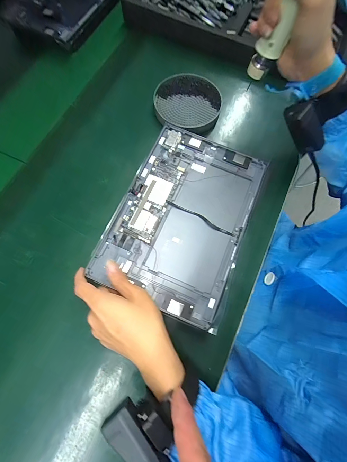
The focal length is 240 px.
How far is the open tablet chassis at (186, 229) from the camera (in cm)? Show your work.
Opposite edges: (229, 148), (162, 312)
True size: about 24.4 cm
Size in the image = sqrt((229 - 162)^2 + (312 - 148)^2) = 177 px
Depth = focal length * true size / size in the image = 240 * 24.4 / 177 = 33.1 cm
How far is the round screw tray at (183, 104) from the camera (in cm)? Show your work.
Opposite edges: (153, 103), (222, 103)
True size: about 11.7 cm
Size in the image = 222 - 153 = 69 px
Depth = focal length * true size / size in the image = 240 * 11.7 / 69 = 40.7 cm
